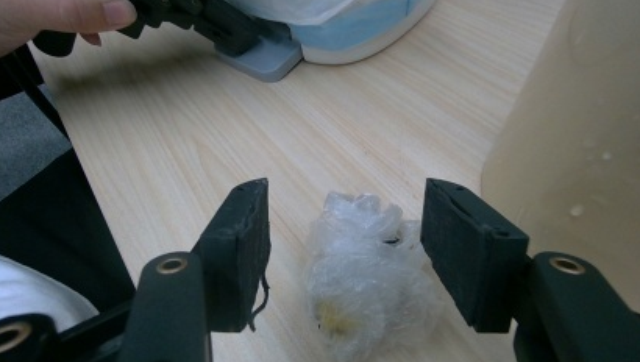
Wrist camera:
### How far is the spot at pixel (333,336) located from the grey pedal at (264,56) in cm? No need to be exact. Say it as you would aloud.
Twenty centimetres

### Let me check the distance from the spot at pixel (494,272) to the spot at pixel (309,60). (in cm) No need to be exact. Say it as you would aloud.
Twenty-two centimetres

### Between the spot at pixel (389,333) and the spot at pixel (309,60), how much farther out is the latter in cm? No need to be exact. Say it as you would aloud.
Eleven centimetres

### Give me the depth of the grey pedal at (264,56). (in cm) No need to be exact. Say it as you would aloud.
Twenty-five centimetres

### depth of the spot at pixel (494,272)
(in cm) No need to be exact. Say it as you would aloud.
Seven centimetres

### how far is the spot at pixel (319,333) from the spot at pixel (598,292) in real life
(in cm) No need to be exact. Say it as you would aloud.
Twelve centimetres

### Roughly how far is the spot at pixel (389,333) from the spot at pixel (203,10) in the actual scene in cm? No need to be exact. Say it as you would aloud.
Twenty-two centimetres

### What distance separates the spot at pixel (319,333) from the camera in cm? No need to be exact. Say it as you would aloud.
Fifteen centimetres

